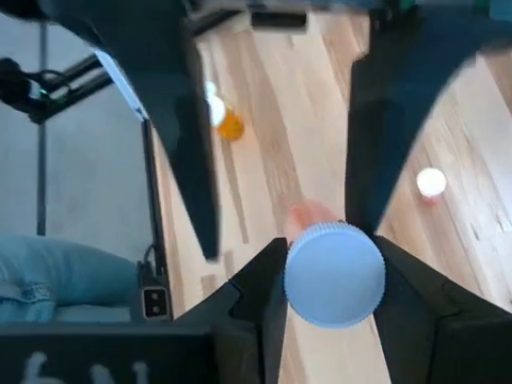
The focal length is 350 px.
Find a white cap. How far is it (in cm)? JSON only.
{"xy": [334, 277], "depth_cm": 8.6}
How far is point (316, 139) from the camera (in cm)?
47.8
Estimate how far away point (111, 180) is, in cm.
152.5
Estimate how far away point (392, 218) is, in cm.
41.7
